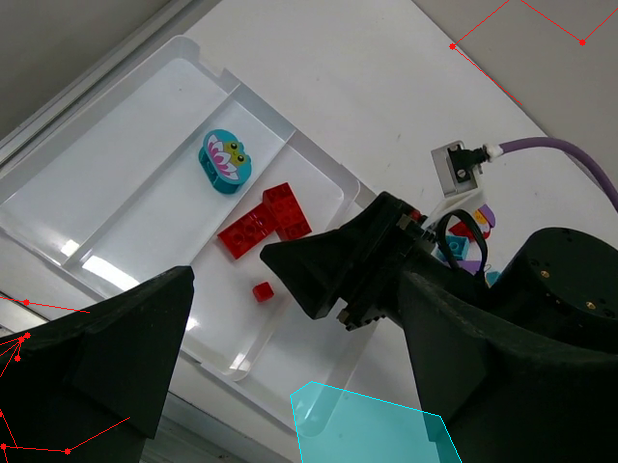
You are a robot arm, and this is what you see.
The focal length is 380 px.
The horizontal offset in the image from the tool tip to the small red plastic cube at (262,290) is 4 centimetres to the left.
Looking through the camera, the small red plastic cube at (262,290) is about 40 centimetres away.
